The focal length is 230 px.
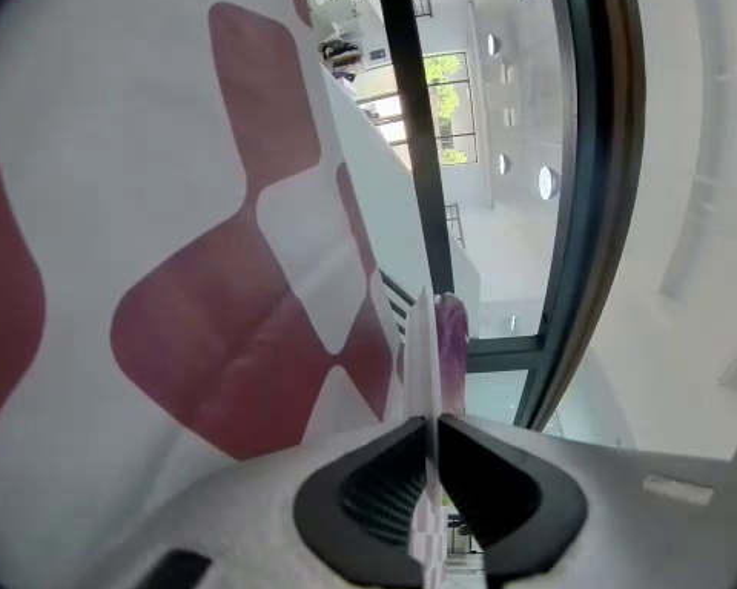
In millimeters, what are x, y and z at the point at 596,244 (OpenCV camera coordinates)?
(277, -69, 200)

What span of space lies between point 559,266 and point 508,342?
0.599 ft

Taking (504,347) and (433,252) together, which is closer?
(433,252)

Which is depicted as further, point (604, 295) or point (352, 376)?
point (604, 295)

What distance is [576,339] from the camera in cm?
28.6

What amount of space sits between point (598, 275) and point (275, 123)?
1.227 feet

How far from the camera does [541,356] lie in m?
0.343

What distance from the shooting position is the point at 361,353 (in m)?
0.163

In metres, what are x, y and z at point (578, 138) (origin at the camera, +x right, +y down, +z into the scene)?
(0.208, -0.173, 0.157)

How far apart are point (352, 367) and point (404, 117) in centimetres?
25.3

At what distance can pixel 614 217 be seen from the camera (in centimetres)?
17.2

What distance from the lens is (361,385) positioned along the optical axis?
158mm

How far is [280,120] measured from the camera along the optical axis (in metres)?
0.102

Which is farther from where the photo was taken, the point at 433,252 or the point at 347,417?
the point at 433,252

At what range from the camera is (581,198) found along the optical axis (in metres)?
0.186

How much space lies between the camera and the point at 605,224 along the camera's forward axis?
18.2 centimetres

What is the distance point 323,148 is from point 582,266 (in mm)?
326

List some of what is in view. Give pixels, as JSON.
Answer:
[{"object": "plate", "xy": [421, 355]}, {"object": "eggplant", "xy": [452, 348]}]
